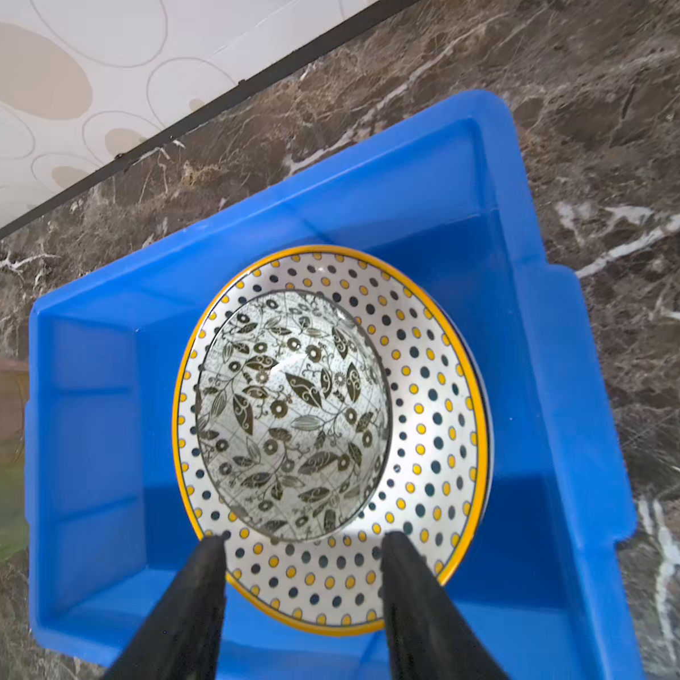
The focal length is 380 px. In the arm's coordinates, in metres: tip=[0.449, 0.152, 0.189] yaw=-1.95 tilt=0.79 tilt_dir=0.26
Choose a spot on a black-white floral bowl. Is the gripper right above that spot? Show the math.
Black-white floral bowl: at (290, 412)
Where the gripper would land: (427, 466)
Error right in the image ≈ -0.078 m
Error up in the image ≈ 0.026 m
Image right, in the arm's axes = (cos(yaw), sin(yaw)) = (cos(-1.95), sin(-1.95)) = (-0.370, -0.929)
Image up, in the arm's axes = (-sin(yaw), cos(yaw)) = (0.929, -0.370)
Move = error right * image right + error up * image up = -0.078 * (-0.370, -0.929) + 0.026 * (0.929, -0.370) = (0.053, 0.063) m
Goal = tip + move = (0.449, 0.152) + (0.053, 0.063) = (0.502, 0.215) m
Distance to move = sqrt(0.053^2 + 0.063^2) = 0.082 m
Lined up (within 0.02 m)? 0.082 >= 0.02, so no
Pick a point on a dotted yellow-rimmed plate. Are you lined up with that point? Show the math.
Dotted yellow-rimmed plate: at (419, 412)
Where the gripper would land: (427, 466)
Error right in the image ≈ -0.003 m
Error up in the image ≈ 0.027 m
Image right, in the arm's axes = (cos(yaw), sin(yaw)) = (cos(-1.95), sin(-1.95)) = (-0.370, -0.929)
Image up, in the arm's axes = (-sin(yaw), cos(yaw)) = (0.929, -0.370)
Move = error right * image right + error up * image up = -0.003 * (-0.370, -0.929) + 0.027 * (0.929, -0.370) = (0.026, -0.007) m
Goal = tip + move = (0.449, 0.152) + (0.026, -0.007) = (0.475, 0.145) m
Distance to move = sqrt(0.026^2 + (-0.007)^2) = 0.027 m
Lined up (within 0.02 m)? 0.027 >= 0.02, so no
